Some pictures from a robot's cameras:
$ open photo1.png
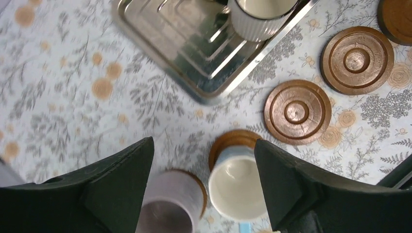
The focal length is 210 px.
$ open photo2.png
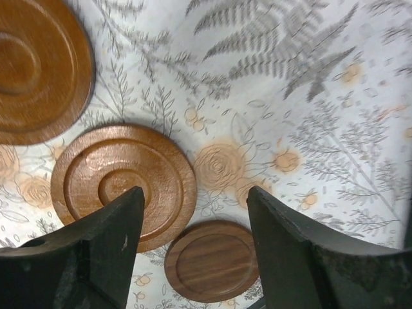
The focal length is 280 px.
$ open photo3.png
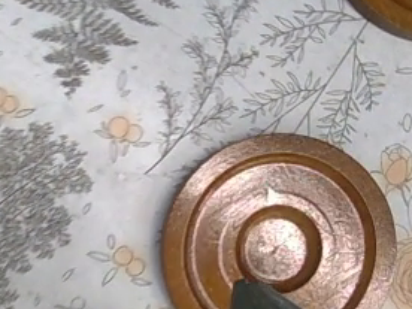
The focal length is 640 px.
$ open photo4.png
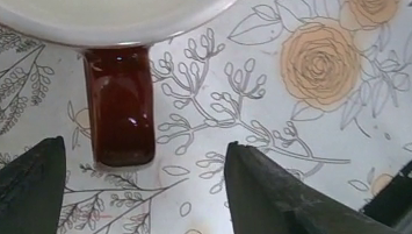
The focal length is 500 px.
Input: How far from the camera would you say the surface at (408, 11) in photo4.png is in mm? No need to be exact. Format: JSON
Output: {"estimate_mm": 243}
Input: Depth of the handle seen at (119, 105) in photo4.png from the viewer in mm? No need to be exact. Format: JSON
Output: {"estimate_mm": 130}
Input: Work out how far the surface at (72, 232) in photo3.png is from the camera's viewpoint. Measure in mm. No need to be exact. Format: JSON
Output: {"estimate_mm": 298}
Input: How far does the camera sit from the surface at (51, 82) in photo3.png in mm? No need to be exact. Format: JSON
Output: {"estimate_mm": 300}
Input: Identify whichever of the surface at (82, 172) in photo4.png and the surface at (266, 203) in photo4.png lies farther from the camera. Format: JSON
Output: {"estimate": "surface at (82, 172) in photo4.png"}
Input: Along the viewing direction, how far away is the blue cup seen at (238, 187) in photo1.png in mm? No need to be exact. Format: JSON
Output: {"estimate_mm": 257}
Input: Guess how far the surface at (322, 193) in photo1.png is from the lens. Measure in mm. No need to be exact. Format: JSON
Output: {"estimate_mm": 65}
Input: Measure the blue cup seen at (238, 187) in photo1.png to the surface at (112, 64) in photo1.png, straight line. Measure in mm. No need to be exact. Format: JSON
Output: {"estimate_mm": 304}
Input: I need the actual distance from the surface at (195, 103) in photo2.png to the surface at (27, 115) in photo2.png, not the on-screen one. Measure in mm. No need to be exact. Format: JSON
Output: {"estimate_mm": 115}
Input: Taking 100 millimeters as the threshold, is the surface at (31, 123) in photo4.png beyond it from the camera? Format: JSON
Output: {"estimate": true}
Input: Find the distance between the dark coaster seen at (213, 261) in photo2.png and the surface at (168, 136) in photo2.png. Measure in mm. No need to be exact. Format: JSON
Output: {"estimate_mm": 121}
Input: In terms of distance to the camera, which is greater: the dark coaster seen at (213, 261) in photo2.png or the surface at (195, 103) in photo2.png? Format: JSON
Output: {"estimate": "dark coaster seen at (213, 261) in photo2.png"}
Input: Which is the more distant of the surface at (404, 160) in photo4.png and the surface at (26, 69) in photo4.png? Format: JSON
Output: {"estimate": "surface at (404, 160) in photo4.png"}
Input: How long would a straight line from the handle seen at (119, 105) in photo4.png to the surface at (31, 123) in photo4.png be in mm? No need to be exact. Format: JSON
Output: {"estimate_mm": 84}
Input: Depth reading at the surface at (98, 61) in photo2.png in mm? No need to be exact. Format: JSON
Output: {"estimate_mm": 186}
